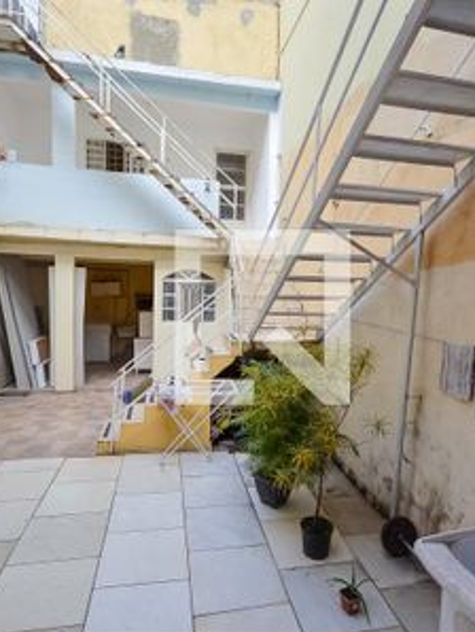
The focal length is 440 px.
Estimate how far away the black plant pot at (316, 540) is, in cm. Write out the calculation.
Opposite edges: (316, 514), (316, 560)
True size ≈ 27.3 cm
Apparent size = 560 - 514 = 46 px
Distance from the camera = focal length × true size / apparent size = 440 × 27.3 / 46 = 261.1 cm
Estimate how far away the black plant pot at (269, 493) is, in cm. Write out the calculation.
Opposite edges: (253, 478), (289, 497)
True size ≈ 29.7 cm
Apparent size = √((289 - 253)² + (497 - 478)²) = 41 px
Distance from the camera = focal length × true size / apparent size = 440 × 29.7 / 41 = 318.7 cm
